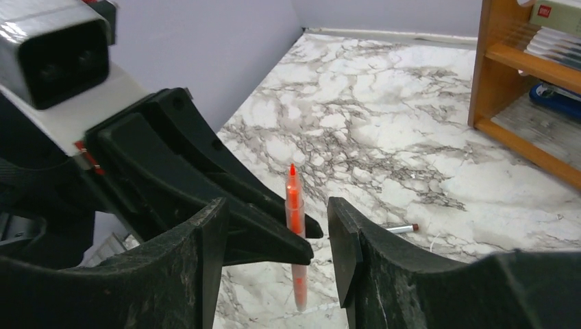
(1) Compute the depth of the translucent orange-red pen in camera coordinates. Report lengths in cm.
Solution: about 15.0 cm
(2) How far left or right of the fingertips is the translucent orange-red pen in cm?
Solution: 0.8 cm to the right
